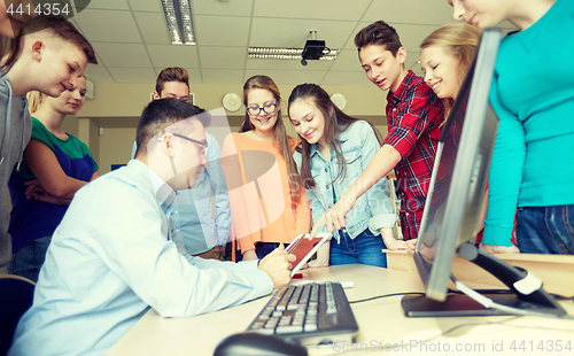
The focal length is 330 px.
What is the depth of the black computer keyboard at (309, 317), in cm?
48.8
